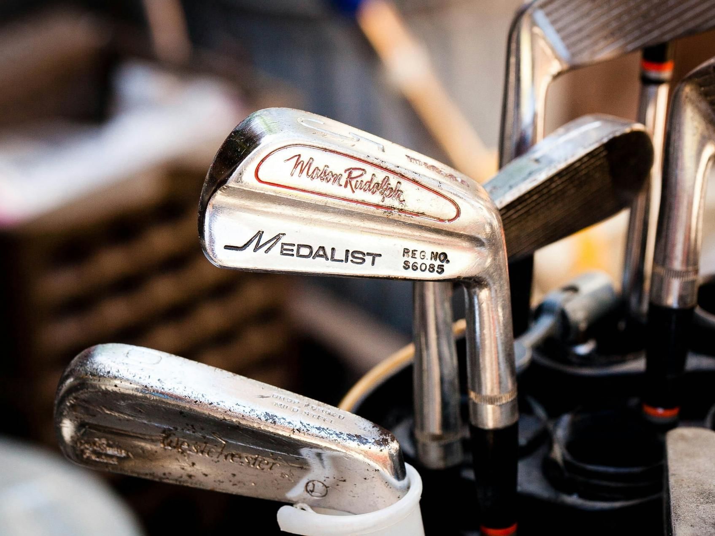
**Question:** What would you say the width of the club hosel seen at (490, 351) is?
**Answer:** 0.013 m

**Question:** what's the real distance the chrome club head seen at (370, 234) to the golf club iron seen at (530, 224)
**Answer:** 0.074 m

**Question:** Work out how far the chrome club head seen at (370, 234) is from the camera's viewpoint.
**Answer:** 0.338 m

